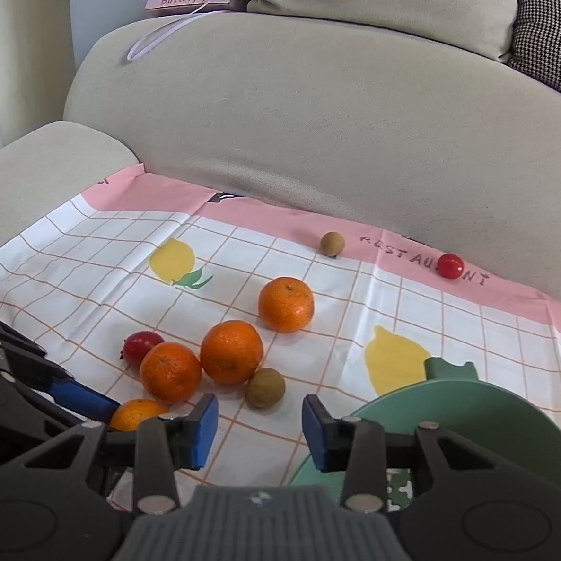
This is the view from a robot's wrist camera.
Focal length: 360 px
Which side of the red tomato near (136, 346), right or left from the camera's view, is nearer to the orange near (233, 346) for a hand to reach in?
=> Right
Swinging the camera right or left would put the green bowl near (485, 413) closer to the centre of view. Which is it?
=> Right
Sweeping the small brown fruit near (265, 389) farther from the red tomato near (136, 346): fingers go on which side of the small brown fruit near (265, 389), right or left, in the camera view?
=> Left
